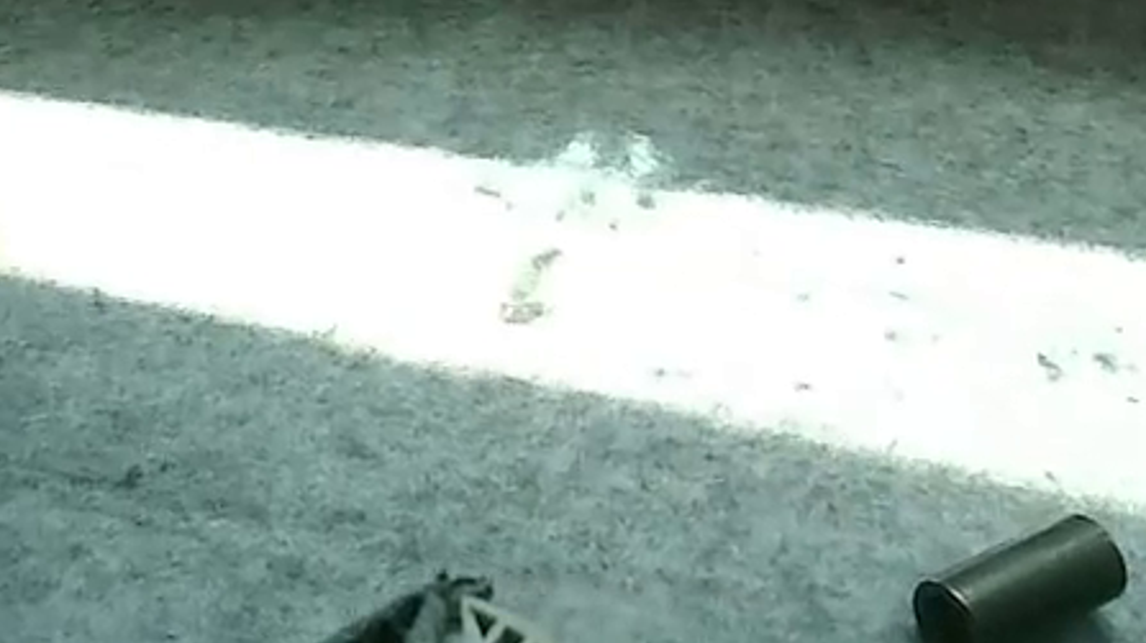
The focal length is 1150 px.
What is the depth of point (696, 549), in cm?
22.9
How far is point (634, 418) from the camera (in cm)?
25.1
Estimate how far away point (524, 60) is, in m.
0.339
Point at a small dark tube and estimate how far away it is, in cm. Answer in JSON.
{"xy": [1016, 590], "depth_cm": 20.6}
